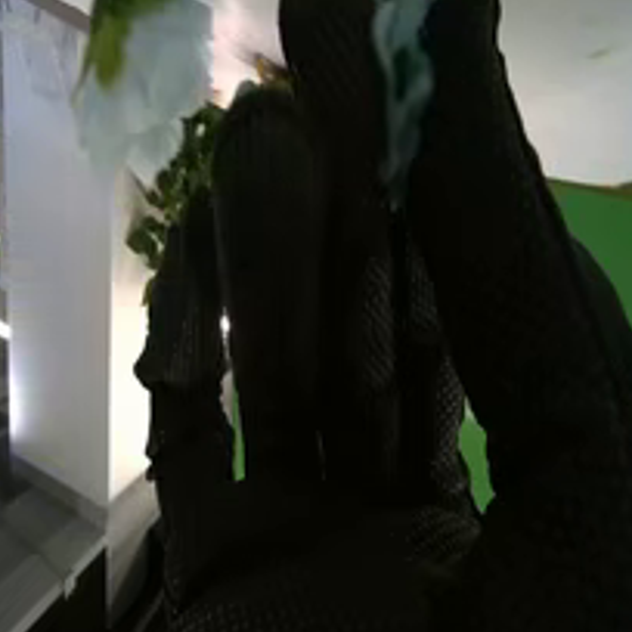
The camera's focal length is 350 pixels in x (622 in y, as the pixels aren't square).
[request] If I'm looking through this camera, how far away is pixel column 54, row 348?
Options: 2.8 m | 5.3 m
[reply] 2.8 m
[request] Which one is less deep in the scene, pixel column 60, row 320 or pixel column 10, row 602?
Options: pixel column 10, row 602 | pixel column 60, row 320
[reply] pixel column 10, row 602
[request] distance pixel column 100, row 416 and pixel column 79, row 627
Options: 0.9 m | 3.2 m | 1.7 m | 6.0 m
[reply] 0.9 m
[request] Give me the range from the camera to pixel column 79, row 627.
Options: 11.4 m | 5.6 m | 2.7 m
[reply] 2.7 m
[request] I'd like the distance from the camera to pixel column 109, row 410.
Options: 2.8 m | 1.5 m | 0.8 m
[reply] 2.8 m
[request] Work out how far pixel column 10, row 602 is from pixel column 60, row 320.
Options: 1.1 m | 2.3 m
[reply] 1.1 m
[request] Checking: how far is pixel column 100, row 416 from my camera right now?
Options: 2.8 m | 1.3 m
[reply] 2.8 m
